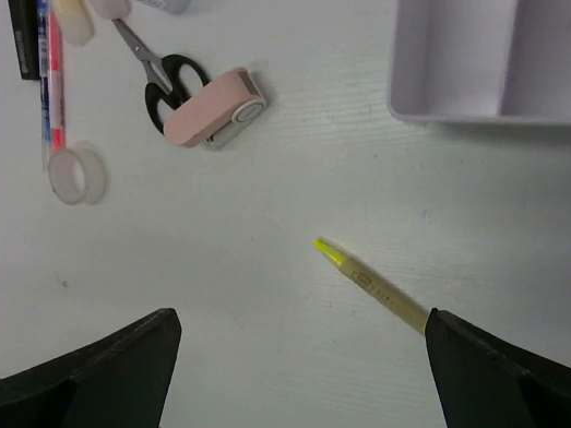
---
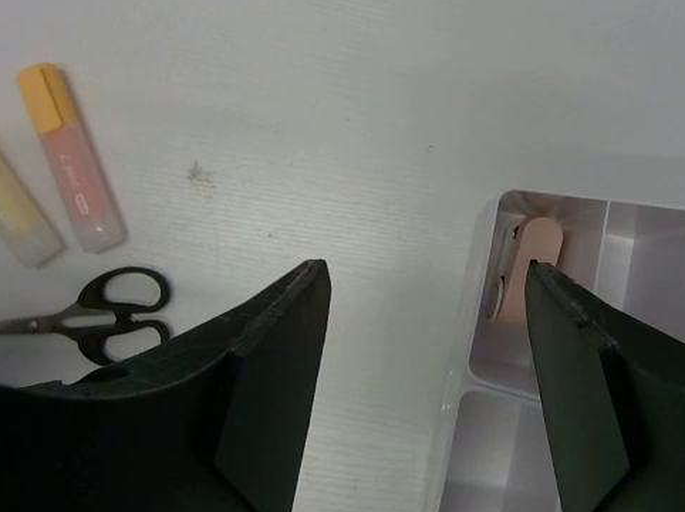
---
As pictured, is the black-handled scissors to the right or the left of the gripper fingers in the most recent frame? Left.
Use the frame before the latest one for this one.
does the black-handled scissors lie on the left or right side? Left.
